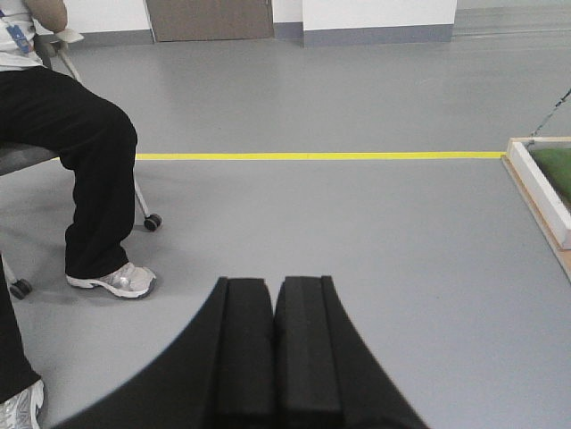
Does the camera see the spot at (164, 178) at a greater distance than the spot at (31, 97)? yes
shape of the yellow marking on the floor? long, thin straight line
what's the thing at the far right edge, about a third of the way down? It's a shallow white and wooden frame with a green surface inside, only partly in view.
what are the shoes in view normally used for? They are worn on the feet to protect and cushion them when walking.
